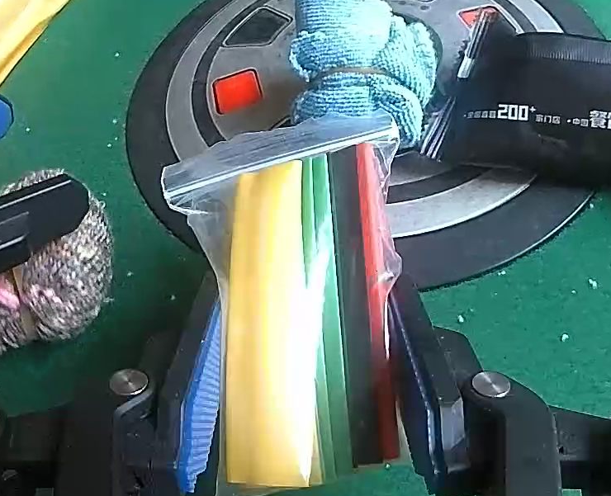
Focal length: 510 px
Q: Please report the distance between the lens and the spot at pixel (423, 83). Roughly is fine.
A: 16 cm.
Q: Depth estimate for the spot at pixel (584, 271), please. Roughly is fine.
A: 15 cm.
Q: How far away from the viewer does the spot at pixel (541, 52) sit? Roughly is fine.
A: 14 cm.
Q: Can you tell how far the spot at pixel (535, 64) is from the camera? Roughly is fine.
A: 14 cm.
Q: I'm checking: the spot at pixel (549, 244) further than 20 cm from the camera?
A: No.
